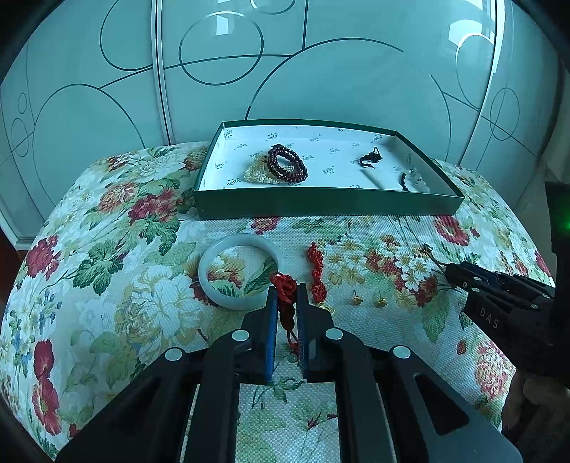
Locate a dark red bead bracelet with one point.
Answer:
(289, 164)

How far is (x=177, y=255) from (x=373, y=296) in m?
0.172

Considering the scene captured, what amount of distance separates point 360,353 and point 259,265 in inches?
4.93

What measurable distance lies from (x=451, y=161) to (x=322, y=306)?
572 mm

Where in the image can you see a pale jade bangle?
[238, 271]

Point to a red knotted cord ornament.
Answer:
(285, 285)

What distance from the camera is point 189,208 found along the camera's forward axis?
22.1 cm

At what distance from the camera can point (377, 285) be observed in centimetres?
17.0

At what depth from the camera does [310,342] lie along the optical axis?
0.073 m

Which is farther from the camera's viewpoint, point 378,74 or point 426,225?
point 378,74

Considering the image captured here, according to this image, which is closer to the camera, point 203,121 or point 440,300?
point 440,300

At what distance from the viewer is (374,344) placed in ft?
0.444

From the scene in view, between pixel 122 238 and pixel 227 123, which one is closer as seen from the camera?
pixel 122 238

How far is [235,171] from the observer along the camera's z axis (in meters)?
0.271

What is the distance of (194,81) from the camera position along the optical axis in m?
0.294

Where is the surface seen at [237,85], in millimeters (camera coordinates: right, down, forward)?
(-89, -274, 314)

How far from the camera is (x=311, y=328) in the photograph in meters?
0.081

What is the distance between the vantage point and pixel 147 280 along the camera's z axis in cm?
15.8

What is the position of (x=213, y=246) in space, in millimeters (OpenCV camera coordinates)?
(-63, 7, 179)

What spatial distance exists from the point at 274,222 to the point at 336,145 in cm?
22.1
